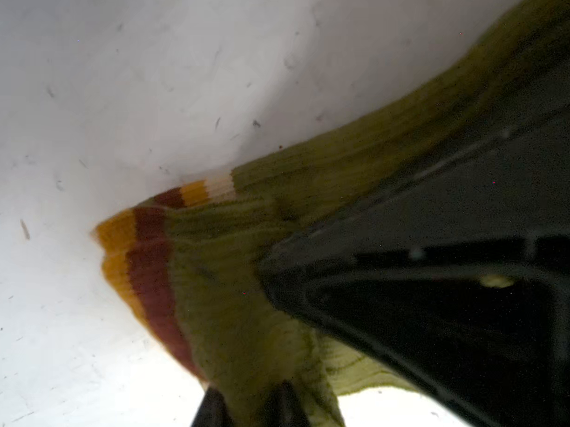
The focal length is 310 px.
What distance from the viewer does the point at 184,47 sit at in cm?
9.3

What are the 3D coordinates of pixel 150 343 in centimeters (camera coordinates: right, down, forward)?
(-5.8, 5.2, 12.8)

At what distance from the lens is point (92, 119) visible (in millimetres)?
101

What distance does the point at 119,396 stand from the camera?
13.8 centimetres

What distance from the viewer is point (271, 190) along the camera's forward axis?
9.9cm

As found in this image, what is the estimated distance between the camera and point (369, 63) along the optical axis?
9.2 centimetres

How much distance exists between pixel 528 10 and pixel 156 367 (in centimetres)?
16.6

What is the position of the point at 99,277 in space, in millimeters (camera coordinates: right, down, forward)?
(-76, 25, 120)

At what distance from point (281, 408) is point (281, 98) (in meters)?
0.081

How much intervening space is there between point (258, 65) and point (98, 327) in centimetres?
11.9

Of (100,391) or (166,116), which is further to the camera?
(100,391)

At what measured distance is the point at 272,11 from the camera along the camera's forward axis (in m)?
0.089

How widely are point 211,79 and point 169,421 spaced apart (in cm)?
14.0

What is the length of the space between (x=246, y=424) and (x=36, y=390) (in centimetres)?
13.5

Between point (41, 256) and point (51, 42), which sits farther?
point (41, 256)

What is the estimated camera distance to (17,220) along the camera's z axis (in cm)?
11.5

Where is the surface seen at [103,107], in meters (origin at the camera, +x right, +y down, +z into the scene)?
(-0.062, -0.033, 0.100)

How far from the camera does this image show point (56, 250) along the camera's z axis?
0.118 meters

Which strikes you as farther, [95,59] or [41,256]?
[41,256]

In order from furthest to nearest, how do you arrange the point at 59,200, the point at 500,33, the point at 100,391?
1. the point at 100,391
2. the point at 59,200
3. the point at 500,33

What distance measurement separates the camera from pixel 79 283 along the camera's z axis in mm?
121

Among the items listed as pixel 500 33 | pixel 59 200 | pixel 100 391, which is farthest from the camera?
pixel 100 391

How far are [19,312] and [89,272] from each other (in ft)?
0.149
